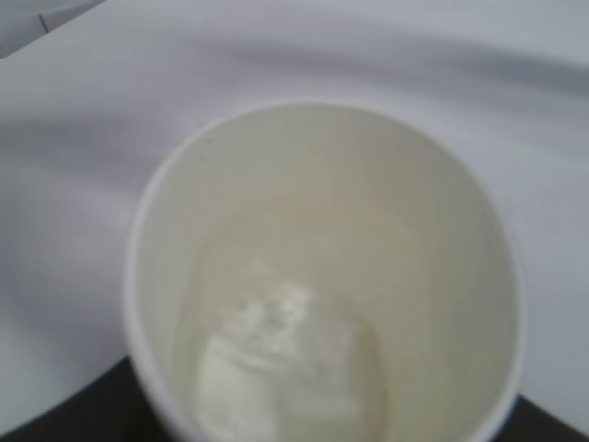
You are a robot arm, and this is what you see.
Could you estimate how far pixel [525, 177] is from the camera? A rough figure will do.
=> Close to 29 cm.
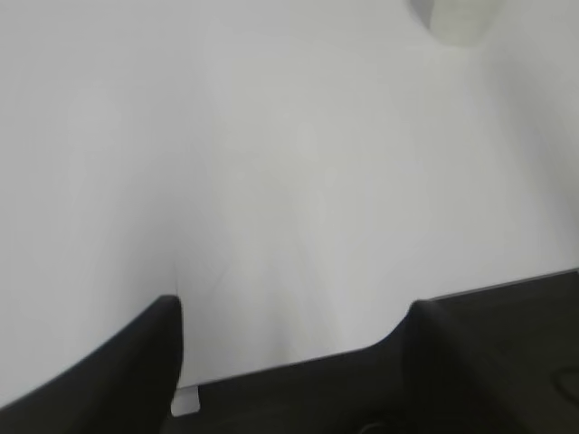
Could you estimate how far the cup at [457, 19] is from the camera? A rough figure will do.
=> Close to 45 cm.
